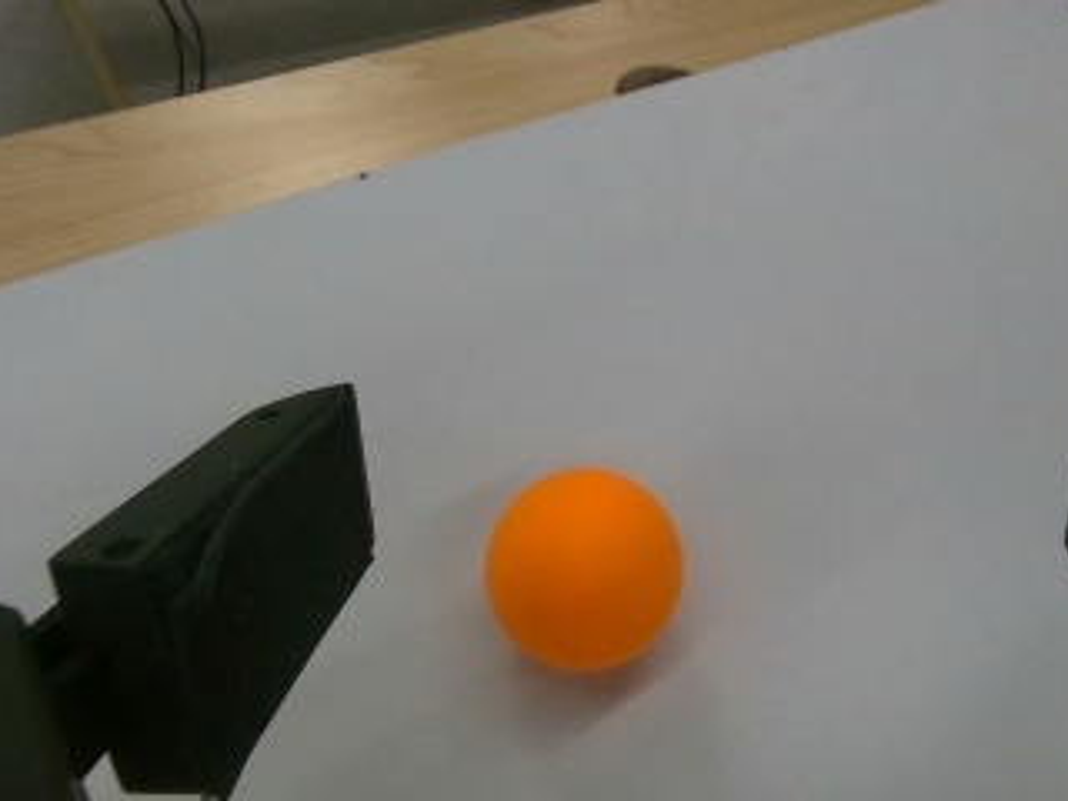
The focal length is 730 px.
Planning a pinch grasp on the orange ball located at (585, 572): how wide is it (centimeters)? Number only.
3.8
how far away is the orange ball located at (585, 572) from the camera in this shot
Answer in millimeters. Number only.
138
